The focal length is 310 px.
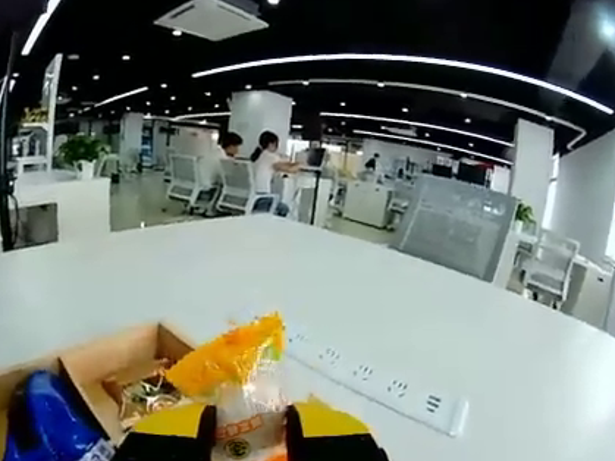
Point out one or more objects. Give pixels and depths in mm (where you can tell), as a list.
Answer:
- brownish packet (143, 392): 186 mm
- white table (490, 332): 435 mm
- blue packet (47, 423): 88 mm
- orange-and-clear snack packet (234, 392)
- white power strip (379, 379): 290 mm

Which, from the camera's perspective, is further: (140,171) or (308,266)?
(140,171)

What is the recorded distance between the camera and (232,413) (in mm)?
94

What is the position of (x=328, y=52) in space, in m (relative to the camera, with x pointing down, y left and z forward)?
(-2.330, -0.364, 3.567)

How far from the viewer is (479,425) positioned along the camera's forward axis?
0.228m

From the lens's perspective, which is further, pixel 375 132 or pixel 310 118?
pixel 375 132

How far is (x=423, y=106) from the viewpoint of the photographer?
17.431ft

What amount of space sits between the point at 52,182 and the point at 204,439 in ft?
6.866

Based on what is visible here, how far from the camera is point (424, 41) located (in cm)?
294.1

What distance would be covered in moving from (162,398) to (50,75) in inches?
152.06

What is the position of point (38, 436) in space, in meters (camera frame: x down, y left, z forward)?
(0.097, 0.124, 0.079)

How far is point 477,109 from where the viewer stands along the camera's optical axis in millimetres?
4628

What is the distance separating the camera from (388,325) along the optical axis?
1.359 ft

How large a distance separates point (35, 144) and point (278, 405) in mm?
3728

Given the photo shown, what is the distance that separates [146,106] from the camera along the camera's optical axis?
4.506 metres

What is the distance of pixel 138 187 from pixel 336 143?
347.3 centimetres

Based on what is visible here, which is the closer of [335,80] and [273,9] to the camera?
[273,9]

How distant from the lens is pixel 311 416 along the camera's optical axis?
0.090 meters
